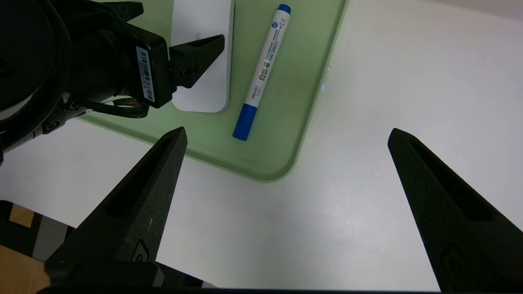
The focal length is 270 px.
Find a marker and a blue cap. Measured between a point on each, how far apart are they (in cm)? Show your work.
Marker: pixel (282, 14), depth ≈ 26.5 cm
Blue cap: pixel (247, 113), depth ≈ 28.0 cm
Offset across the image ≈ 10.4 cm
Depth offset = 28.0 - 26.5 = 1.5 cm
Straight-line distance = √(offset across the image² + depth offset²) = √(10.4² + 1.5²) = 10.5 cm
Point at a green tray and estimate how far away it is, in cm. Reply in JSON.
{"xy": [258, 158], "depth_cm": 29.6}
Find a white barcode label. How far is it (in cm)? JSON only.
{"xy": [142, 54], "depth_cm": 17.0}
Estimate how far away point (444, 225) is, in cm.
7.9
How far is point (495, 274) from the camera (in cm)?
6.1
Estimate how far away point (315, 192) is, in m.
0.291
